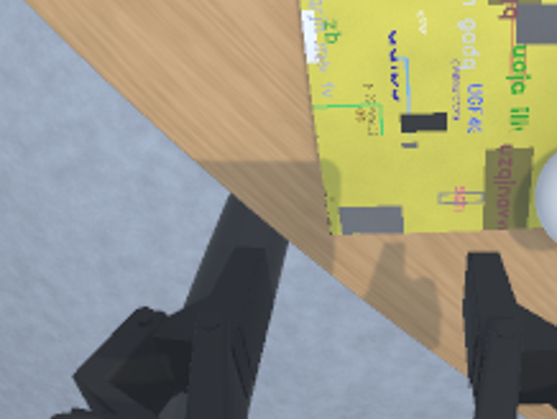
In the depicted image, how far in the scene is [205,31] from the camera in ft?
0.743

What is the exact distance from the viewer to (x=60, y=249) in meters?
1.662

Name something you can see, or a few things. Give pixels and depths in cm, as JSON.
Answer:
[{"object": "book", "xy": [555, 29], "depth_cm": 18.6}]

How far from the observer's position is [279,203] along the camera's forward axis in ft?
0.883

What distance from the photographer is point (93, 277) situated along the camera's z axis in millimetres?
1702

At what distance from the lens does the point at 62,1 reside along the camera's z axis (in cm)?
23.0

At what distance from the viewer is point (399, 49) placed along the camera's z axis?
0.666 feet

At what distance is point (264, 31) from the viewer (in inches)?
8.73
